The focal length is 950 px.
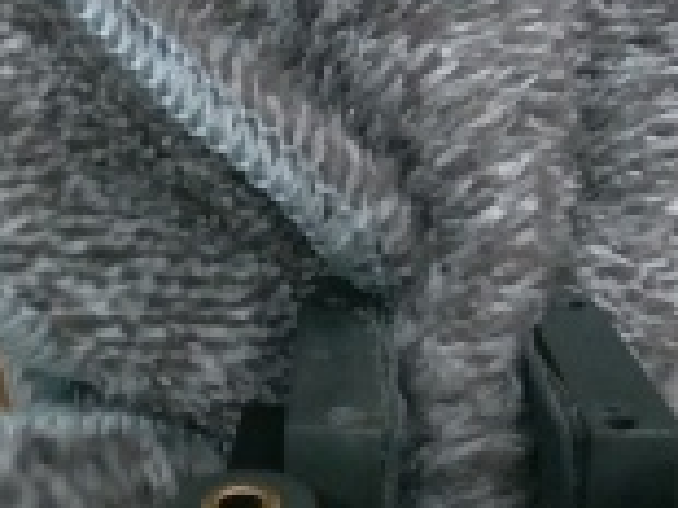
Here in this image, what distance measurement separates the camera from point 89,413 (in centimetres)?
10.0

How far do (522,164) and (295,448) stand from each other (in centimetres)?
3.6

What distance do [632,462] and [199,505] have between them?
0.034m

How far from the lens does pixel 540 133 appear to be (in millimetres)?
93

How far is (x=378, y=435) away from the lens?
75 mm

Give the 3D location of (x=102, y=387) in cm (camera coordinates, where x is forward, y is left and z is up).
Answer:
(9.8, 2.4, -1.4)

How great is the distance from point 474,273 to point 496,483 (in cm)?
2.0

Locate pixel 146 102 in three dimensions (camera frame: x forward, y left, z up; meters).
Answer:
(0.094, 0.019, 0.015)

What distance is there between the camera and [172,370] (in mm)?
98

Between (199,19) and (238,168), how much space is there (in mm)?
15

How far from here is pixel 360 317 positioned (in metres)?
0.094

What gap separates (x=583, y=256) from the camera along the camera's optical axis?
0.102 m

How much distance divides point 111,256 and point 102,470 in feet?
0.071

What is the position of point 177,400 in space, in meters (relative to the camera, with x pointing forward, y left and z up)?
(0.099, 0.017, -0.015)

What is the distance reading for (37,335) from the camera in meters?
0.095

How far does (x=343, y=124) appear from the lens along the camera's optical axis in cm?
9.5

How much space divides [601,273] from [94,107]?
0.055 m

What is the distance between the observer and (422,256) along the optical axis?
0.093 metres
